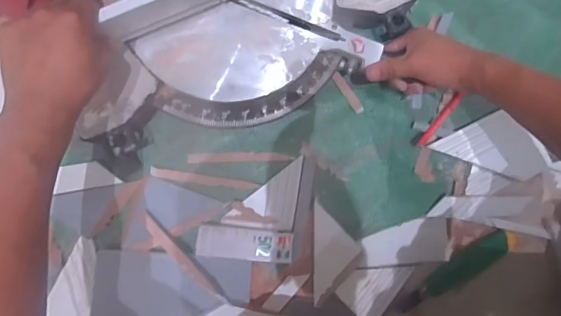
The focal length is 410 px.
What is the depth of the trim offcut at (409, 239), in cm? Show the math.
Edges: (362, 247), (448, 238)
Real span ≈ 11.8 cm
Span in the image = sqrt((448 - 362)^2 + (247 - 238)^2) = 86 px
Distance = focal length * real span / span in the image = 410 * 11.8 / 86 = 56.3 cm
